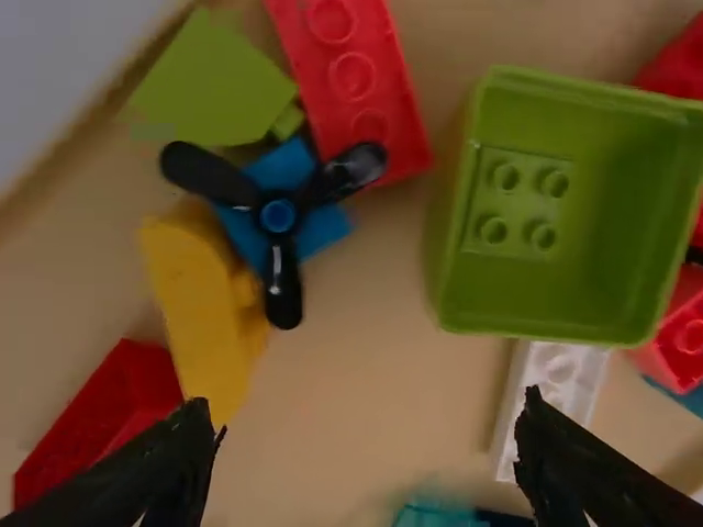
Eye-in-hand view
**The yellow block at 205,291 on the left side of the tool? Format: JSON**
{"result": true}

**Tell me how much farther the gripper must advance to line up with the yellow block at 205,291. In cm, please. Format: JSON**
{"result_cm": 3.4}

